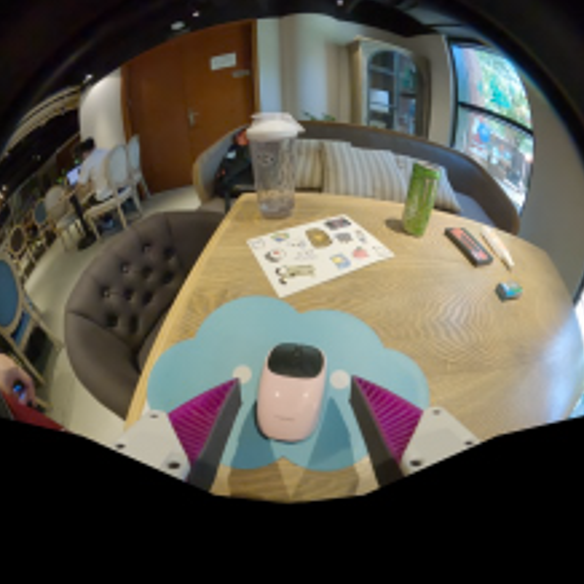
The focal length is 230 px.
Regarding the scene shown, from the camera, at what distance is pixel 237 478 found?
164mm

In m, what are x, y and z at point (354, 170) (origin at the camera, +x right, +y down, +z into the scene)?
(0.316, -0.609, 1.030)

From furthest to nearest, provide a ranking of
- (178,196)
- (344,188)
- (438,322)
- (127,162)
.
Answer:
(178,196) > (127,162) > (344,188) > (438,322)

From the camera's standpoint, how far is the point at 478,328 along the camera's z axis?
26.6 cm

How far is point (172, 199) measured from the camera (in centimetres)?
245.7

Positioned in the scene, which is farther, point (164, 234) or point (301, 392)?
point (164, 234)

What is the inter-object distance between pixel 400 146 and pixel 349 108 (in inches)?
59.95

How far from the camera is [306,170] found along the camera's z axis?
44.64 inches

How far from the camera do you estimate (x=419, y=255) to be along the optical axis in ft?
1.246

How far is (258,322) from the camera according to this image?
29.0 centimetres

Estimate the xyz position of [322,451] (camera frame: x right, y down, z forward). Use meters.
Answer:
(0.029, 0.151, 0.182)

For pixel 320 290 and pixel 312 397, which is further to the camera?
pixel 320 290

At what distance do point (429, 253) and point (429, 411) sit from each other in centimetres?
37.7

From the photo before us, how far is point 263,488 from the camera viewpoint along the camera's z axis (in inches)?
6.17

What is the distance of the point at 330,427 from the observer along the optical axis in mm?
199

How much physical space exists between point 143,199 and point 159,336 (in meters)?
3.352

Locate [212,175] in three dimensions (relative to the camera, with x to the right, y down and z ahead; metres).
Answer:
(-0.418, -0.618, 1.083)

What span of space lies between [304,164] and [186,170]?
7.547 ft

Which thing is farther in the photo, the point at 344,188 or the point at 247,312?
the point at 344,188

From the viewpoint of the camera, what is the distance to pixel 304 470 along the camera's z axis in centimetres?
17.1

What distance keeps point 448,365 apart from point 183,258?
2.415ft

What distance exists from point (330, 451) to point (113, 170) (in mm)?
2715

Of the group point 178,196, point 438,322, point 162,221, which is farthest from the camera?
point 178,196
